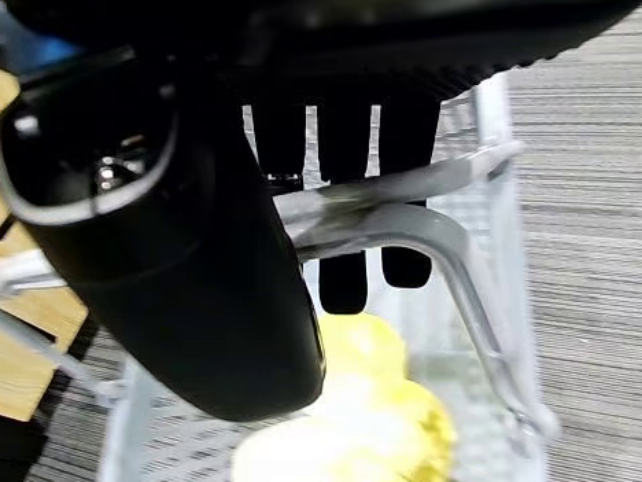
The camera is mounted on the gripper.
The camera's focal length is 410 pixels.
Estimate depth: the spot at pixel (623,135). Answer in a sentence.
Along the camera's viewing axis, the spot at pixel (623,135) is 0.75m out.
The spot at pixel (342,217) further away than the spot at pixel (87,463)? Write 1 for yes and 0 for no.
0
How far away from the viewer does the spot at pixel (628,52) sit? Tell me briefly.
The depth of the spot at pixel (628,52) is 0.87m.
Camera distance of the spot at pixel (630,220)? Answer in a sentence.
From the lens, the spot at pixel (630,220) is about 0.66m away.
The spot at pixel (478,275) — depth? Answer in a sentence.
Along the camera's viewing axis, the spot at pixel (478,275) is 0.11m out.
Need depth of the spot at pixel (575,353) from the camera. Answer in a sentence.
The z-distance from the camera to the spot at pixel (575,353) is 0.57m.
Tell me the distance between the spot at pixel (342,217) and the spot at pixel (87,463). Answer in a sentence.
The actual distance between the spot at pixel (342,217) and the spot at pixel (87,463) is close to 0.72m.
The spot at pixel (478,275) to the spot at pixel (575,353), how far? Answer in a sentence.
The real-world distance between the spot at pixel (478,275) and the spot at pixel (575,353) is approximately 0.56m.
